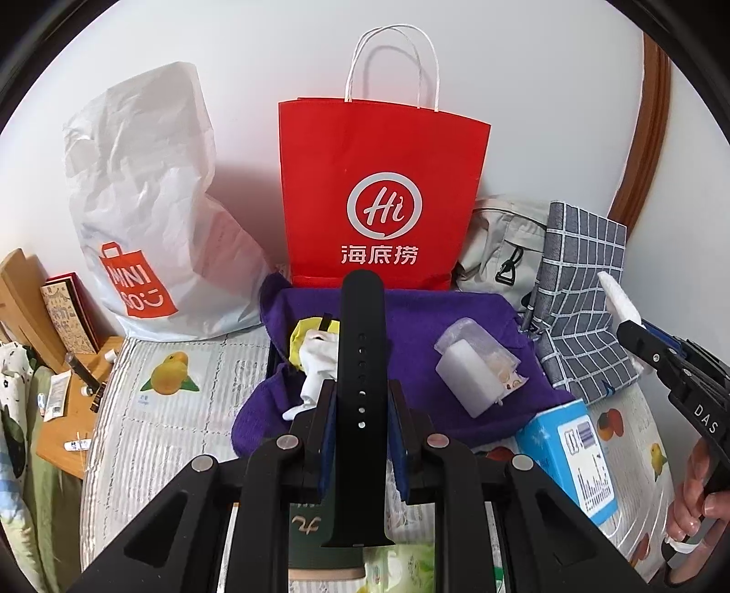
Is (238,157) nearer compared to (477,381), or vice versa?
(477,381)

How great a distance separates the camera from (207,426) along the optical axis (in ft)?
0.854

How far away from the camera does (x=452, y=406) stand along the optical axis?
30.3cm

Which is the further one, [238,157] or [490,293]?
[490,293]

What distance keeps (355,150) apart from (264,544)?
0.982ft

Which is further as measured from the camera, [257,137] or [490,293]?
[490,293]

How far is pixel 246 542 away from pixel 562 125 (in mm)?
617

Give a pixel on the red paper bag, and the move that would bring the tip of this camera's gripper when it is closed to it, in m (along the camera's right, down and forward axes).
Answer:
(383, 192), offset (0.026, -0.170, 0.153)

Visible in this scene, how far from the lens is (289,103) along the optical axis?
0.205 m

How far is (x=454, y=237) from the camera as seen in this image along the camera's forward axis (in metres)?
0.335

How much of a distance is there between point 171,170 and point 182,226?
0.174 feet

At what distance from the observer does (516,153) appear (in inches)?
14.38

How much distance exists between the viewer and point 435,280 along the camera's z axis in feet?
1.258

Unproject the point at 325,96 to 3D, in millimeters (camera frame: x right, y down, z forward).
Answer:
(-46, -296, 290)

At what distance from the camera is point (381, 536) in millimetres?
90

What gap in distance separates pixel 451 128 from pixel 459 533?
12.63 inches

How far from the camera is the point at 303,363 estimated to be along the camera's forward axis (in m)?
0.265

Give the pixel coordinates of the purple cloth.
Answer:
(434, 315)

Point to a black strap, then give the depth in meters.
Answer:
(361,365), 0.117 meters

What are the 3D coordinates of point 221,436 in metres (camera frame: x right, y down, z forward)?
(-0.149, 0.128, 0.255)
